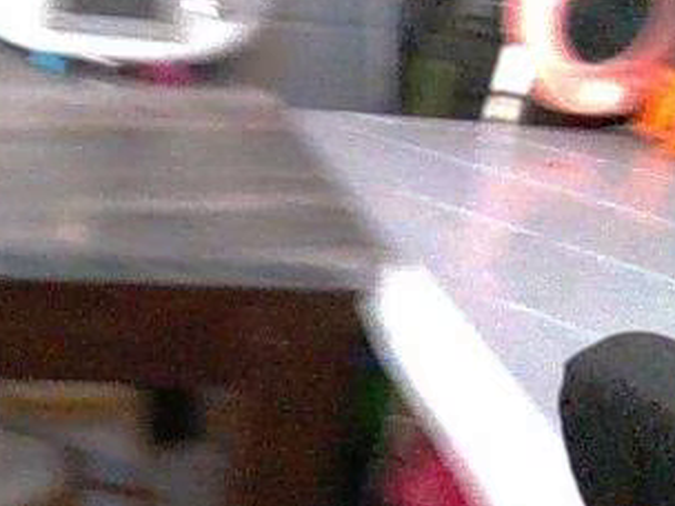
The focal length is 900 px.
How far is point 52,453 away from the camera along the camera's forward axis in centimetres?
90.6

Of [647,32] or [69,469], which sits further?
[69,469]

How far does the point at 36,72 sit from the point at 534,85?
417 millimetres

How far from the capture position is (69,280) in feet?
1.378

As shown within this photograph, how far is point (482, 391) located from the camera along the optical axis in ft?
1.196

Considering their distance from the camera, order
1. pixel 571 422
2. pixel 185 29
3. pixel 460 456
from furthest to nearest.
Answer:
pixel 185 29
pixel 460 456
pixel 571 422

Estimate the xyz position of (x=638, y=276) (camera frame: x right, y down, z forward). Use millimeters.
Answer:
(152, 13, 487)

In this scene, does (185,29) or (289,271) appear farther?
(185,29)

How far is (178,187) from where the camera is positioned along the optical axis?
0.512 meters

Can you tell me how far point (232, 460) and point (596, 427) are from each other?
44.2cm

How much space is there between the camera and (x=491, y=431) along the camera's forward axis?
0.355 meters

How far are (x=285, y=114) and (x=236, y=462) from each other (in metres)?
0.308

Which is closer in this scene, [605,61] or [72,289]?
[72,289]

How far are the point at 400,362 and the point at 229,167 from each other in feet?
0.548

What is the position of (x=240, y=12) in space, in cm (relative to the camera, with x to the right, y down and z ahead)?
(-8.5, -20.7, 78.3)

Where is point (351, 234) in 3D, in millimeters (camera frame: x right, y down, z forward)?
(6, -10, 485)

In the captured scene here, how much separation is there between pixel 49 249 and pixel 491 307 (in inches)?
8.14

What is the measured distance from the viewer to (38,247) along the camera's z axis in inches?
16.18

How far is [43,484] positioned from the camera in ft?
2.864

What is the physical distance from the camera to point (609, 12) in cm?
76.3

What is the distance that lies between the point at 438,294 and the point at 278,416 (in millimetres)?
131

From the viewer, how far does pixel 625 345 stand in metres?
0.099

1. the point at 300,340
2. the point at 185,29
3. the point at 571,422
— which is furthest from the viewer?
the point at 185,29
